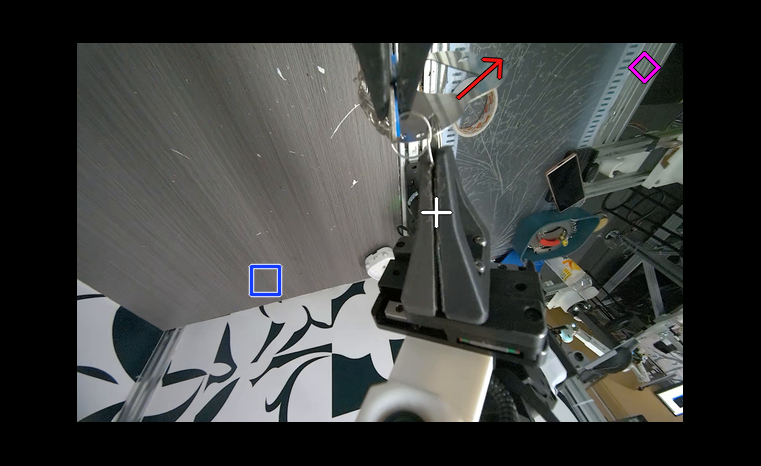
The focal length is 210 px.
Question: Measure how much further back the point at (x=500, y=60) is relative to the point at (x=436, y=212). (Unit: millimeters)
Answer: About 275 mm further away.

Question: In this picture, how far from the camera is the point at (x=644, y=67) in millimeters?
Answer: Approximately 446 mm.

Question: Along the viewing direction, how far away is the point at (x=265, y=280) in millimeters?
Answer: Around 576 mm.

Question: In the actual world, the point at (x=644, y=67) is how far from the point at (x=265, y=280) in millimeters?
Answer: Straight line: 992 mm.

